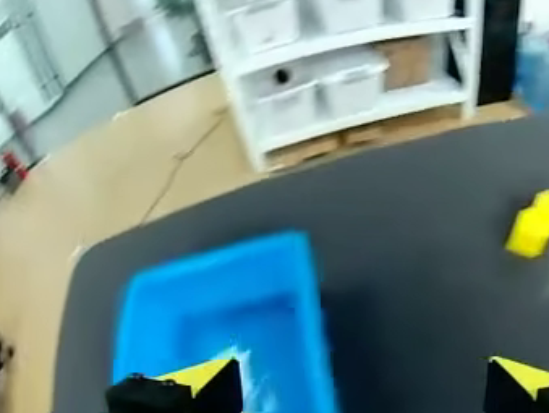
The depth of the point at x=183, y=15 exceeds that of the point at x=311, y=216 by 2.35 m.
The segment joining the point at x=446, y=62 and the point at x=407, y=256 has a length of 1.87 m.
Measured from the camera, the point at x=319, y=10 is 1.24 m away.
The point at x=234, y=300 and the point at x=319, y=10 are 1.30 m apart.
